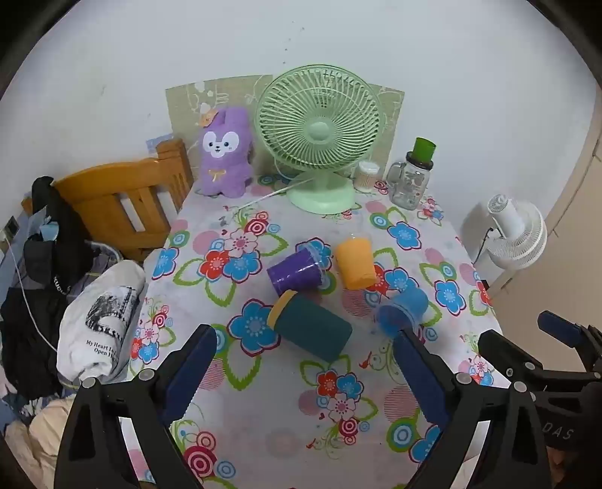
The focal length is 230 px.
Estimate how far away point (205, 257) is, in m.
0.43
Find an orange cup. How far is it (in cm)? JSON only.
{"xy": [354, 253], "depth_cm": 37.4}
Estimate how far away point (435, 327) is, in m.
0.35
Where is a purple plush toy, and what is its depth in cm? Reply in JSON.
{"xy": [224, 170], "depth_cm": 49.0}
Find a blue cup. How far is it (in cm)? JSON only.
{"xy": [410, 304], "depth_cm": 31.0}
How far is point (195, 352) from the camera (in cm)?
8.9
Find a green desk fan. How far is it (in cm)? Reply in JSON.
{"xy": [318, 116], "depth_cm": 31.2}
